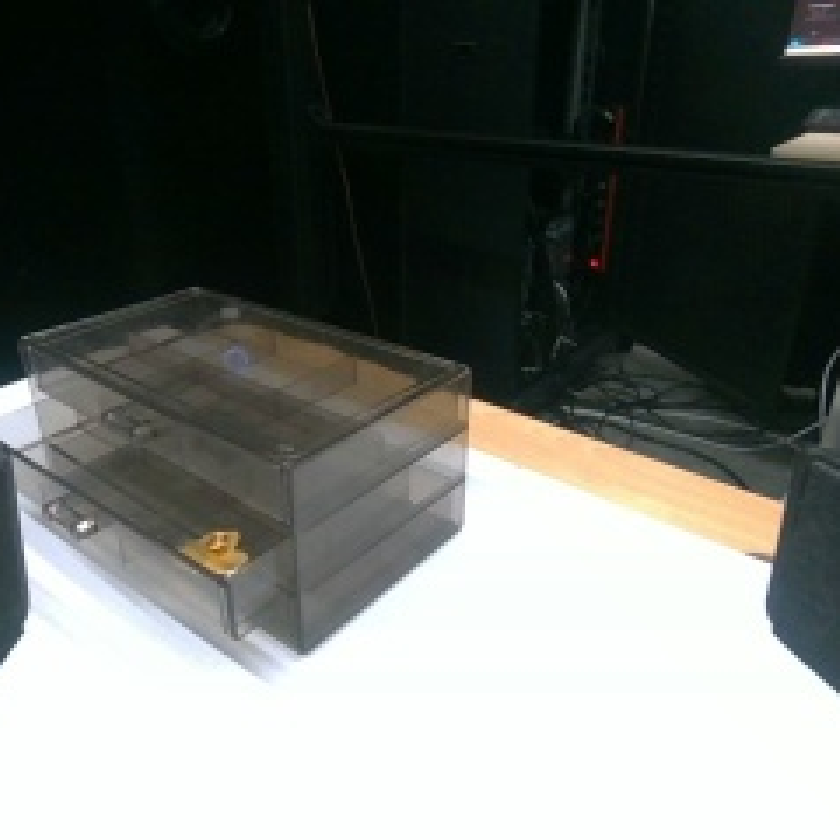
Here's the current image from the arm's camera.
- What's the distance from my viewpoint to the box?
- about 0.327m
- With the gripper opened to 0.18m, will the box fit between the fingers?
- no
